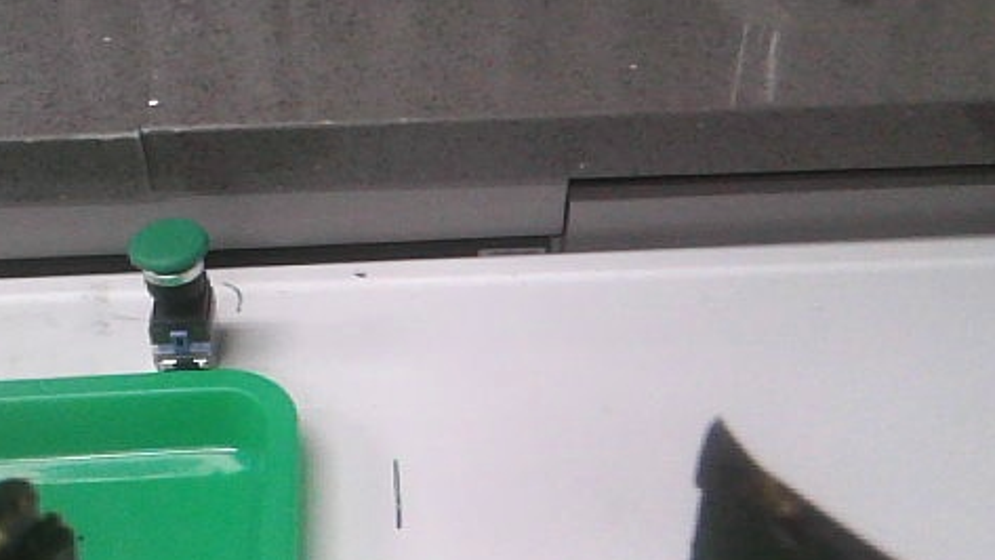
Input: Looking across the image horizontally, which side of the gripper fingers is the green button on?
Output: Left.
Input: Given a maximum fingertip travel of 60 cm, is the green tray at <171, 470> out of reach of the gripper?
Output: No.
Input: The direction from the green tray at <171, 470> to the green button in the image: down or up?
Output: Up.
